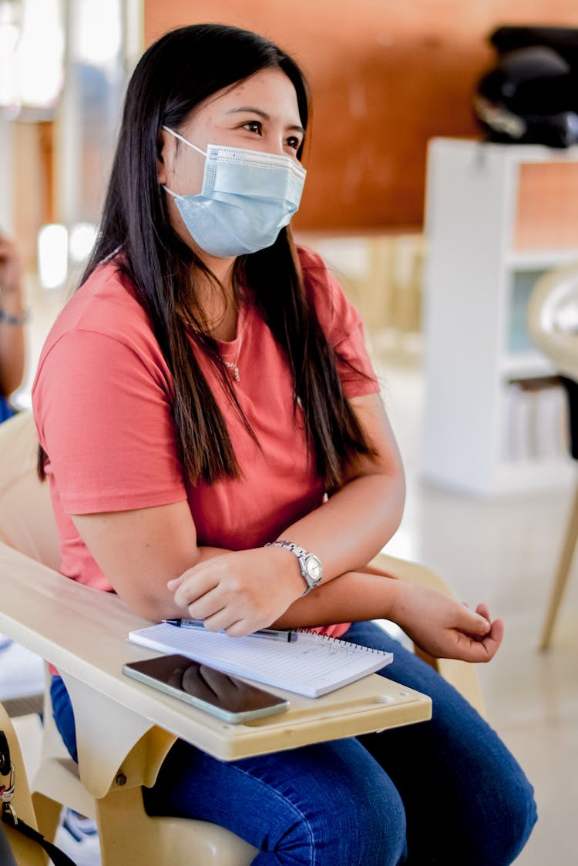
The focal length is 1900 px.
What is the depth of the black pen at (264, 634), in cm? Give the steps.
Opposite edges: (167, 620), (298, 637)
Physical size across the view ≈ 14.8 cm
Size in pixels = √((298 - 167)² + (637 - 620)²) = 132 px
Distance = focal length × physical size / size in pixels = 1900 × 14.8 / 132 = 213.0 cm
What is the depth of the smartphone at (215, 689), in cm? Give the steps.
Opposite edges: (134, 662), (268, 716)
Physical size across the view ≈ 14.9 cm
Size in pixels = √((268 - 134)² + (716 - 662)²) = 144 px
Distance = focal length × physical size / size in pixels = 1900 × 14.9 / 144 = 196.6 cm
